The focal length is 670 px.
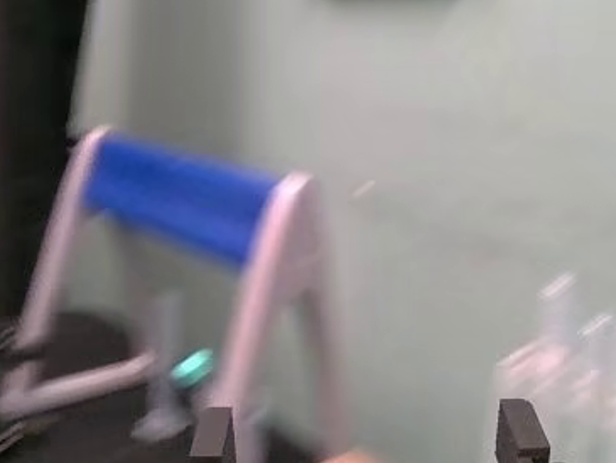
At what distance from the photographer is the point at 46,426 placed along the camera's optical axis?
1.517ft

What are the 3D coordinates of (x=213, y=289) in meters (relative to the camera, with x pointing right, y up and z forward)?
(-0.171, -0.105, 1.224)

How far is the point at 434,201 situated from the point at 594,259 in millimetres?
211

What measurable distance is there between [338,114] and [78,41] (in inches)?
21.98

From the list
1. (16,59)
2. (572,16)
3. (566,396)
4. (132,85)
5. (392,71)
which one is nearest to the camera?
(566,396)

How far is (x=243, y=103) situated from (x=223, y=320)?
391 millimetres

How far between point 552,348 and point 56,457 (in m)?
0.437

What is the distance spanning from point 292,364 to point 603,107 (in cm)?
60.2

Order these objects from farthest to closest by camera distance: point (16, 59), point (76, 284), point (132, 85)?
1. point (76, 284)
2. point (132, 85)
3. point (16, 59)

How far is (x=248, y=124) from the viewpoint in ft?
3.552

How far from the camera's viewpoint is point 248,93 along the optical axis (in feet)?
3.525

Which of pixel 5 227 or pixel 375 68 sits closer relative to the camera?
pixel 375 68

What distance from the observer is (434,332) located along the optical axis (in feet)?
2.808

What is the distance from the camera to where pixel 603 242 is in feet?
2.241

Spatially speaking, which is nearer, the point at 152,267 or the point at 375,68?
the point at 375,68

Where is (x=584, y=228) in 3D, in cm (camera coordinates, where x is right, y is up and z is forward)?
(29.3, 0.3, 69.5)

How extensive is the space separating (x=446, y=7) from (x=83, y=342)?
23.67 inches

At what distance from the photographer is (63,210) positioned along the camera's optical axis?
25.37 inches

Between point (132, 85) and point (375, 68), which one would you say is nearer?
point (375, 68)

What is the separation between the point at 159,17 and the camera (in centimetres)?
124.5

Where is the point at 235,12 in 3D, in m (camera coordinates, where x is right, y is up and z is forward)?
(-0.119, 0.360, 1.077)

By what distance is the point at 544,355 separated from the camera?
40.9cm

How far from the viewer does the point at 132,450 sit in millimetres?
616
